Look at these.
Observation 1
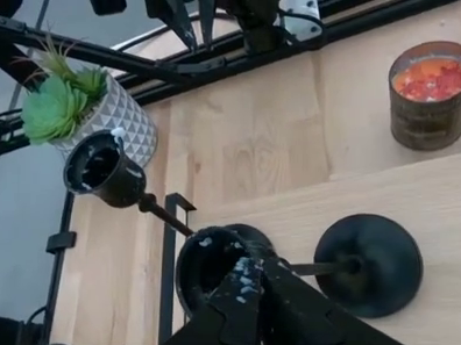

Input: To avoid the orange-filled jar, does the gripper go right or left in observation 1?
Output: left
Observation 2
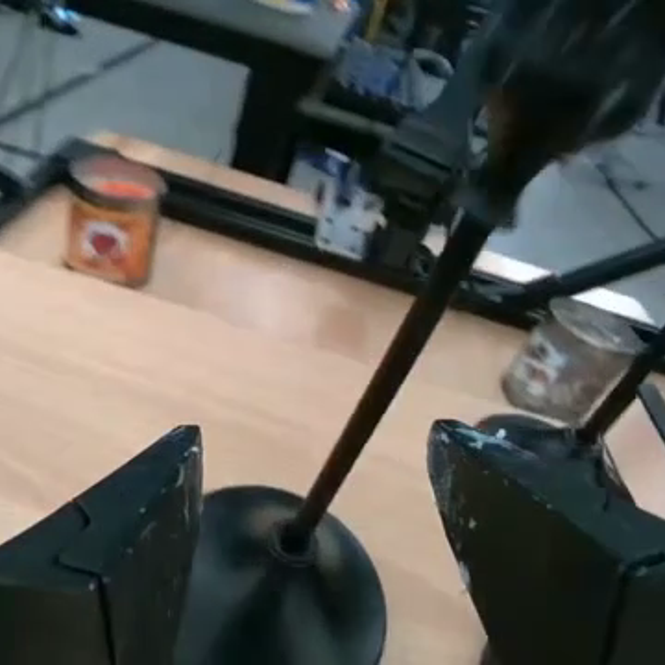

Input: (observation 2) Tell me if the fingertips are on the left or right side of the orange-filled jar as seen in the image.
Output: right
